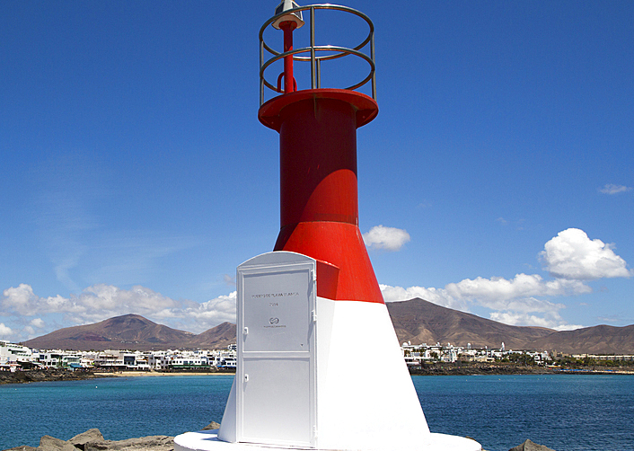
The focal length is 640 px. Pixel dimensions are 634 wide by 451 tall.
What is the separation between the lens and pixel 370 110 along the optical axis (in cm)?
893

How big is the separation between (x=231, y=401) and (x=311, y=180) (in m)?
3.04

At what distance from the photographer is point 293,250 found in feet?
26.7

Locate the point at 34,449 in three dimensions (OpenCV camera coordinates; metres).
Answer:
(-5.62, 4.45, 12.11)

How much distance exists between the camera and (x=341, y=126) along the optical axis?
28.1 feet

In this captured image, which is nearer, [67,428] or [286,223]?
[286,223]

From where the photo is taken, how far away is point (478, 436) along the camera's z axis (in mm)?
24525

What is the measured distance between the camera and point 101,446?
11041 mm

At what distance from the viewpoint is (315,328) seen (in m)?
7.41

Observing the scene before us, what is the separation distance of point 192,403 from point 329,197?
135 ft

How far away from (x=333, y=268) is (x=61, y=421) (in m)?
28.0

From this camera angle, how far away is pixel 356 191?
869 cm

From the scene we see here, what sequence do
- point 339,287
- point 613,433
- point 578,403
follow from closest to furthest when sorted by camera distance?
point 339,287 → point 613,433 → point 578,403

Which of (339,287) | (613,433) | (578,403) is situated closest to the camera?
(339,287)

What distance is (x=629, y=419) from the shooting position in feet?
112

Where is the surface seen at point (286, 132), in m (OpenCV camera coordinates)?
(-0.43, -1.26, 8.70)

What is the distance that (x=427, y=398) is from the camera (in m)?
53.5

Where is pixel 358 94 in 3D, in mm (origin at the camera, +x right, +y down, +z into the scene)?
(530, -1689, 8411)

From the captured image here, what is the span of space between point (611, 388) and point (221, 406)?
186 feet

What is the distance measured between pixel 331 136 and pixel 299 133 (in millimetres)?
427

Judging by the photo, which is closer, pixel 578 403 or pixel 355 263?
pixel 355 263

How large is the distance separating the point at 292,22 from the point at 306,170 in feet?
6.81

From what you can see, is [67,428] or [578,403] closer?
[67,428]
